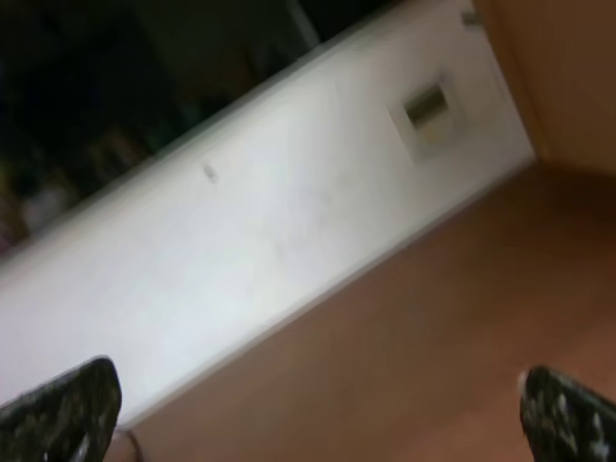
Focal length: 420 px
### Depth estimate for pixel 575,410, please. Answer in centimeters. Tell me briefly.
The camera sees pixel 575,410 at a depth of 7.4cm.

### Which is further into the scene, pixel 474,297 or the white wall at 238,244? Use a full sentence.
Of pixel 474,297 and the white wall at 238,244, the more distant from the viewpoint is the white wall at 238,244.

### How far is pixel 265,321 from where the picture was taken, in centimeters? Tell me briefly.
The distance from the camera to pixel 265,321 is 86.3cm.

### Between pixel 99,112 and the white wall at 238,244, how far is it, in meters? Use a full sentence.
Measured in 3D, the distance from the white wall at 238,244 to pixel 99,112 is 0.342m.

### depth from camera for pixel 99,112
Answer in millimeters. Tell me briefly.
Along the camera's viewing axis, pixel 99,112 is 756mm out.

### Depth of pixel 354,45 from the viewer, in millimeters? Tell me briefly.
The distance between the lens and pixel 354,45 is 743mm.

